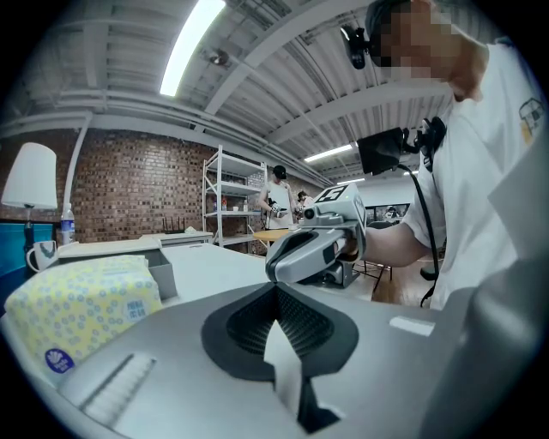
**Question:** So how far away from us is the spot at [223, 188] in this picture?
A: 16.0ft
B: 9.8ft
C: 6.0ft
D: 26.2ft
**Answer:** C

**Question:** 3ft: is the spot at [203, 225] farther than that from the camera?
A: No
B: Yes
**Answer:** B

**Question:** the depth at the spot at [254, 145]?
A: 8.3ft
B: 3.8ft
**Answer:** A

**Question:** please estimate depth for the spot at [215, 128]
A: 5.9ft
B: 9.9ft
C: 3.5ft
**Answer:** A

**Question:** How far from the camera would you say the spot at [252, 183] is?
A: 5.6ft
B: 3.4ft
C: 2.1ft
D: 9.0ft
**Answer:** D

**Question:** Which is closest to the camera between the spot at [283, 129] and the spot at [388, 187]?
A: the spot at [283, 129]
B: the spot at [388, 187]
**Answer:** A

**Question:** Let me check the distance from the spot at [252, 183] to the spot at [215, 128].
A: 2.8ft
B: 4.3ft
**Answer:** B

